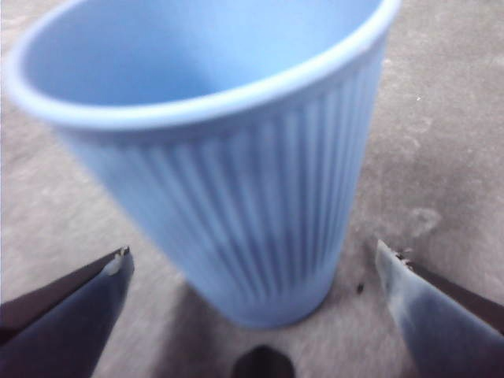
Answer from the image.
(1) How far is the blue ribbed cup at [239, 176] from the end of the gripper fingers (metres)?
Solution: 0.078
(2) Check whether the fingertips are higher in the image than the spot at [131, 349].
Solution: yes
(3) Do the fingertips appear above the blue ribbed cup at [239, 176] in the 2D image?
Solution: no
